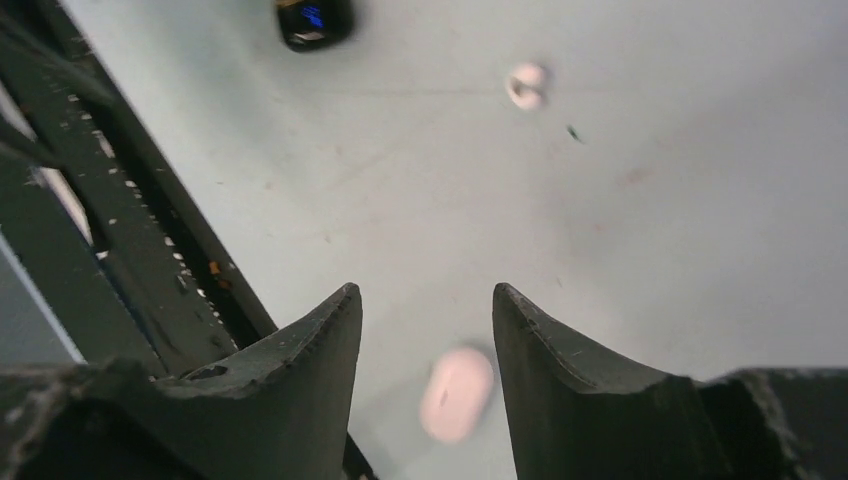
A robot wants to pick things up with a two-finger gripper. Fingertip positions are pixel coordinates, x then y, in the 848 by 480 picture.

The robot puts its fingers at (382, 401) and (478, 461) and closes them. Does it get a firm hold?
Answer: No

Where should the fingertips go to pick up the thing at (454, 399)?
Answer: [[417, 385], [489, 420]]

